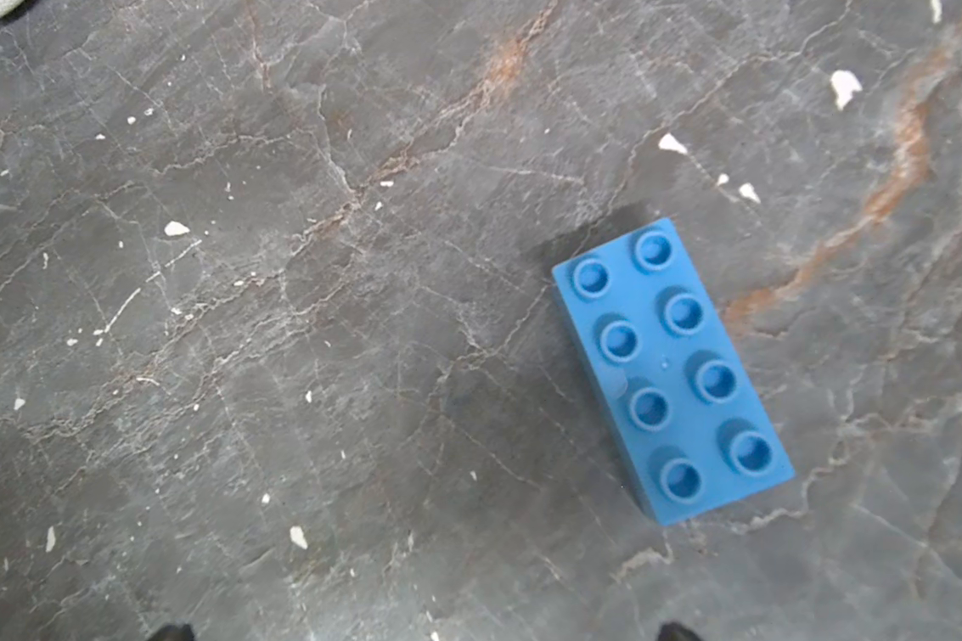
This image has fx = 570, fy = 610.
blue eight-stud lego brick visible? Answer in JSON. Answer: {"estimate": true}
